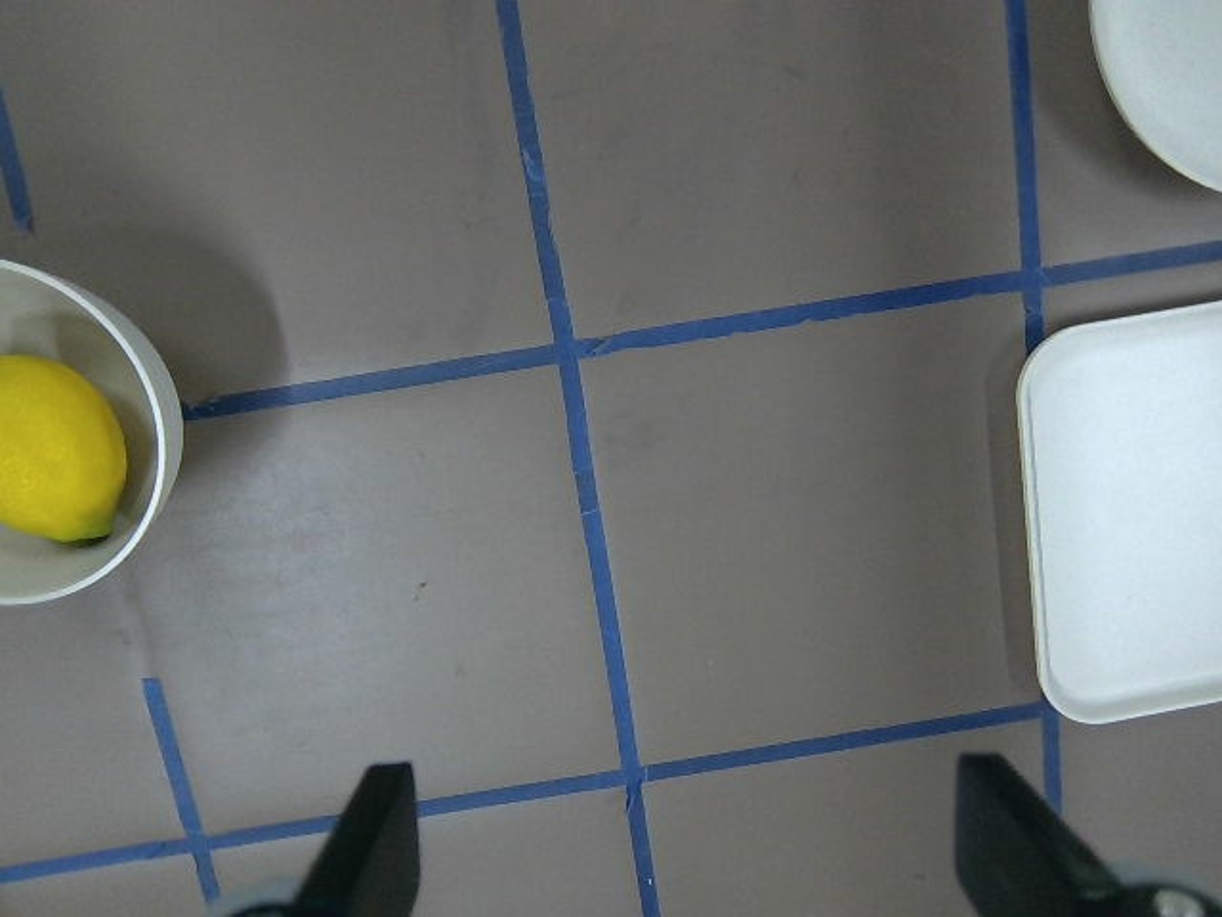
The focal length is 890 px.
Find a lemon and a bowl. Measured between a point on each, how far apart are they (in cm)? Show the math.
Lemon: at (62, 438), depth ≈ 39.7 cm
Bowl: at (58, 319), depth ≈ 43.4 cm
Gap across the image ≈ 6.4 cm
Depth gap = 43.4 - 39.7 = 3.7 cm
Total distance = √(gap across the image² + depth gap²) = √(6.4² + 3.7²) = 7.4 cm
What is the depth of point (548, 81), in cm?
41.6
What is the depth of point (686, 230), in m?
0.434
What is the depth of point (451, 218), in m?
0.429
